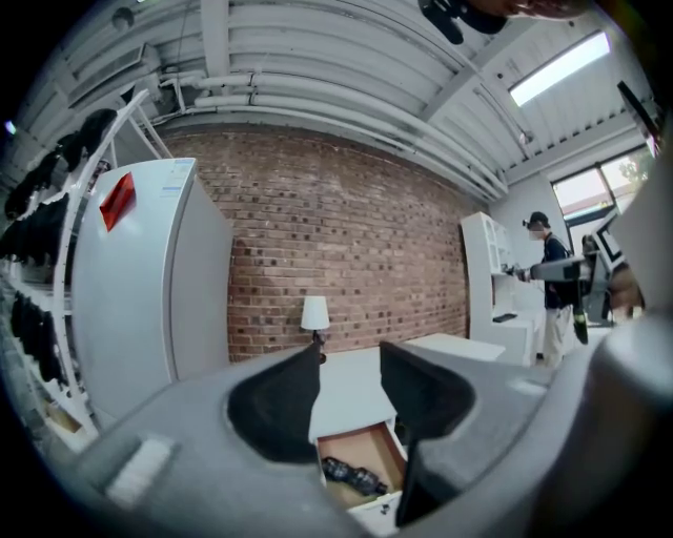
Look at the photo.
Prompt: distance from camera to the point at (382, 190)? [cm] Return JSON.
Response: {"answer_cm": 124.4}

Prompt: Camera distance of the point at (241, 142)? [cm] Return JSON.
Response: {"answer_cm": 90.2}

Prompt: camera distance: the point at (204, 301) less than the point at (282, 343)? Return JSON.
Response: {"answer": true}

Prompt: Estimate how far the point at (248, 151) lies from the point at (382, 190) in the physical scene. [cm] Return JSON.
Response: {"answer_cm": 109.7}

